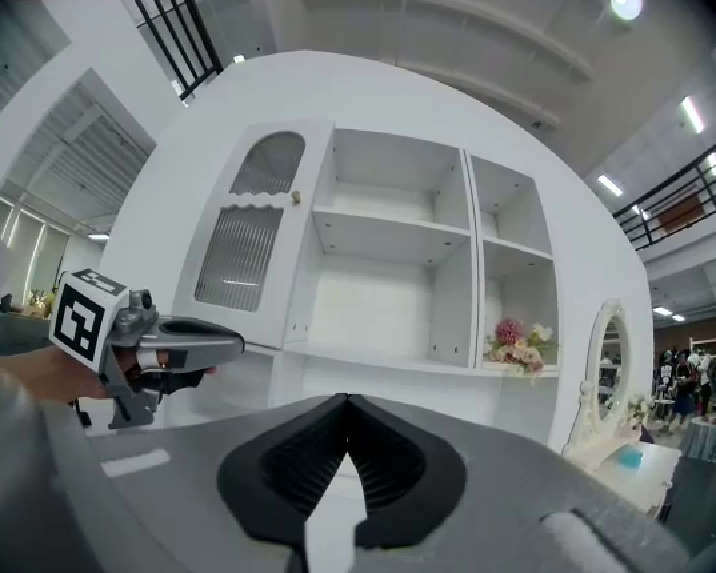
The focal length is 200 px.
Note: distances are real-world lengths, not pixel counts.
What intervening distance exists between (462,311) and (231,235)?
57.7cm

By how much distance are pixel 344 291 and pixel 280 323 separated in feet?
0.963

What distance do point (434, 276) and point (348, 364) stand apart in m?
0.394

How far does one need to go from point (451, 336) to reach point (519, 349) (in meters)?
0.163

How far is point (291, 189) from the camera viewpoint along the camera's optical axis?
0.446 meters

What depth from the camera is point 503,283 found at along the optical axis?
0.651 meters

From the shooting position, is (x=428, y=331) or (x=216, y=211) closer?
(x=216, y=211)

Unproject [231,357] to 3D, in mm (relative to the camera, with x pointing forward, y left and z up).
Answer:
(180, 132, -73)

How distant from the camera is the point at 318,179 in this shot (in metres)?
0.460

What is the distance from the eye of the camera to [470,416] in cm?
55.8

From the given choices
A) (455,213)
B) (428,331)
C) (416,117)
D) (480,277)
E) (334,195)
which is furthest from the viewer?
(416,117)

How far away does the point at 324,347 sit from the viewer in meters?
0.598

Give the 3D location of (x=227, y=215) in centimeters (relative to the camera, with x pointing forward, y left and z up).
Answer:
(43.9, 32.4, 18.4)

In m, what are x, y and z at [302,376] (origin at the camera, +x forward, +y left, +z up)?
(0.542, 0.163, -0.263)

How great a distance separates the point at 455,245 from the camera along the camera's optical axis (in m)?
0.506

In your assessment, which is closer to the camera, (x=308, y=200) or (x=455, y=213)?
(x=308, y=200)

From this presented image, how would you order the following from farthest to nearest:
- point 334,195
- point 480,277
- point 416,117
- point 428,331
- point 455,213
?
point 416,117 > point 334,195 > point 428,331 > point 455,213 > point 480,277

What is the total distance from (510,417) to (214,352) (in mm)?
803

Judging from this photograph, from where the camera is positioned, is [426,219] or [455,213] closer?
[455,213]

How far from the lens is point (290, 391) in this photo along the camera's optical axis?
431 millimetres

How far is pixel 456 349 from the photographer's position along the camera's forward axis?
438 mm

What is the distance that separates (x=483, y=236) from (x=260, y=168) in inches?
23.76

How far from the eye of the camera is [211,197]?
0.439 metres
